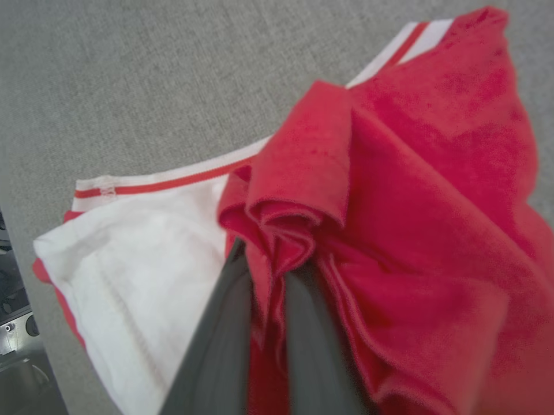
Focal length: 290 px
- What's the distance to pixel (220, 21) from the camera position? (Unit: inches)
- 5 inches, roughly.
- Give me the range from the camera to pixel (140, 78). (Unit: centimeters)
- Somewhere near 15 centimeters.
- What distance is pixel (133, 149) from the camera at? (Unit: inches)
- Depth: 6 inches.
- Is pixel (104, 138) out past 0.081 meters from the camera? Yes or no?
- Yes
